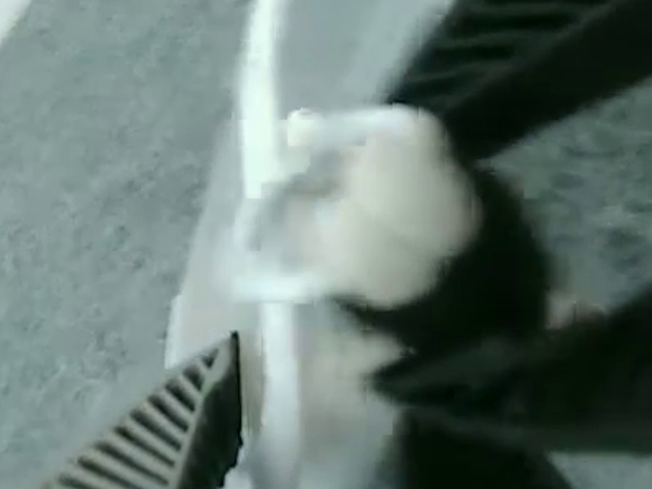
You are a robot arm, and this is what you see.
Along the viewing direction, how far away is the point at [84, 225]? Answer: 40.8 cm.
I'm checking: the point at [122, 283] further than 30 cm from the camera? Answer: Yes.
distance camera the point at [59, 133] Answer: 46.0 cm.
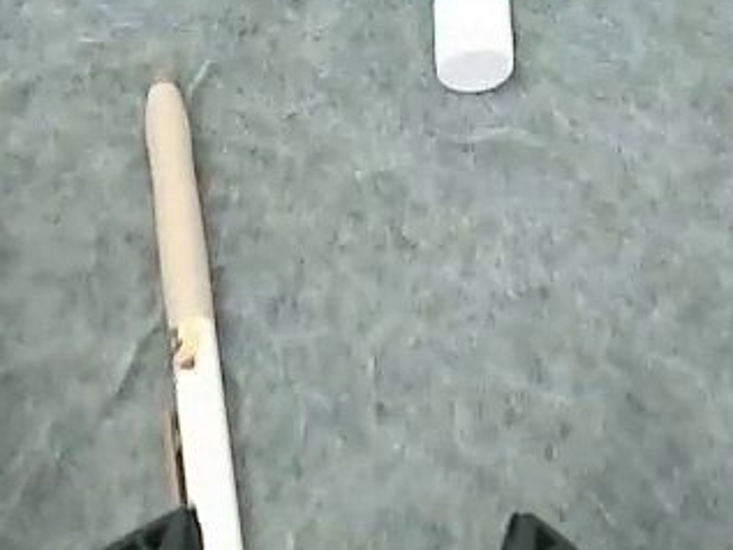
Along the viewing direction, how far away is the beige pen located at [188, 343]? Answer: 23.7 cm.
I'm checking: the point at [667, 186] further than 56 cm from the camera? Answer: No.
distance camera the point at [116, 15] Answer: 27.7 cm.
